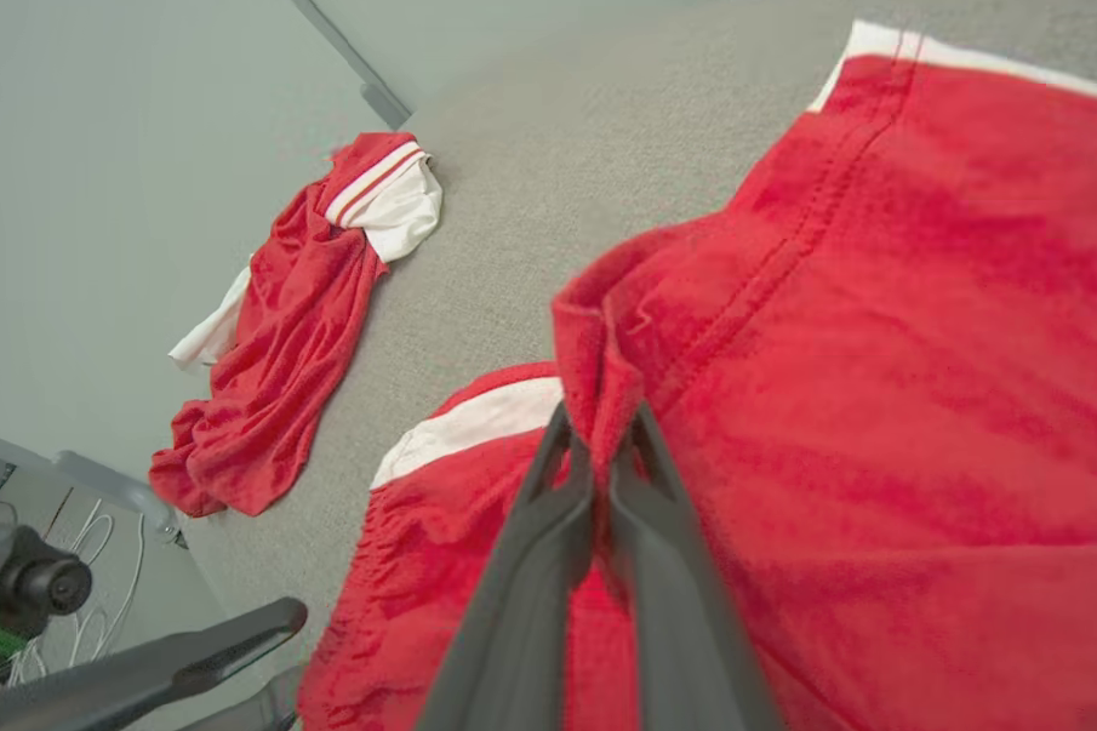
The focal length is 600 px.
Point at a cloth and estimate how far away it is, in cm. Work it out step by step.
Position in the image: (356, 221)
Edge pixels: (182, 510), (389, 133)
Size in the image = √((389 - 182)² + (510 - 133)²) = 430 px
True size ≈ 26.4 cm
Distance from the camera = focal length × true size / size in the image = 600 × 26.4 / 430 = 36.8 cm
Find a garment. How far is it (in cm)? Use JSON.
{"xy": [960, 247], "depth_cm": 12.7}
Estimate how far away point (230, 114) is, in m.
1.040
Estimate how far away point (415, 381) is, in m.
0.280
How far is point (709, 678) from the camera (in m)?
0.056
